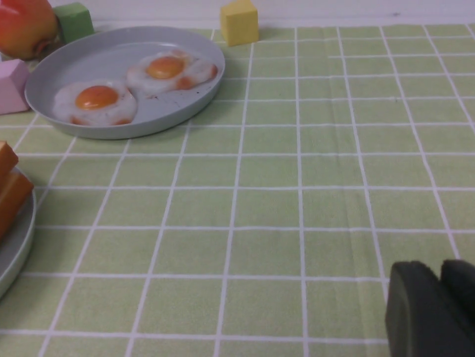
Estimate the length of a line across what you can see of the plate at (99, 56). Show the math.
Physical span: about 18.5 cm
Edge pixels: (27, 102), (225, 64)
Apparent span = sqrt((225 - 27)^2 + (102 - 64)^2) = 202 px
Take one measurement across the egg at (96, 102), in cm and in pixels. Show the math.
Physical span: about 7.8 cm
Edge pixels: (54, 102), (137, 102)
Apparent span = 137 - 54 = 83 px
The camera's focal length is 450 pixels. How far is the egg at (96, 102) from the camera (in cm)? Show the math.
Depth = focal length * physical span / apparent span = 450 * 7.8 / 83 = 42.3 cm
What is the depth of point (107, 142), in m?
0.383
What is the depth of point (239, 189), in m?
0.332
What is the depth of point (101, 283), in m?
0.278
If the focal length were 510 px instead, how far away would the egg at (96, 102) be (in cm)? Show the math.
Depth = focal length * physical span / apparent span = 510 * 7.8 / 83 = 47.9 cm
